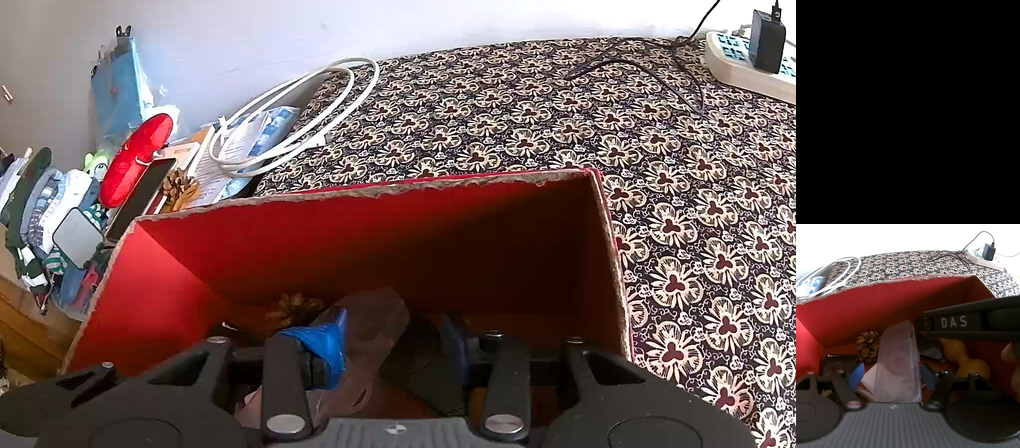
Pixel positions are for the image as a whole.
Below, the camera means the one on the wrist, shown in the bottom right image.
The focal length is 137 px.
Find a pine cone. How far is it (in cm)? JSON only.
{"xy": [868, 345], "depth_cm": 21.2}
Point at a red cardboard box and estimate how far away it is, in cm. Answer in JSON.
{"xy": [853, 318], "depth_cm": 20.1}
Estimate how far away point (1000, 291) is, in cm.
33.4
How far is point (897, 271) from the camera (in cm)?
39.8
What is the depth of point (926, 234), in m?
0.436
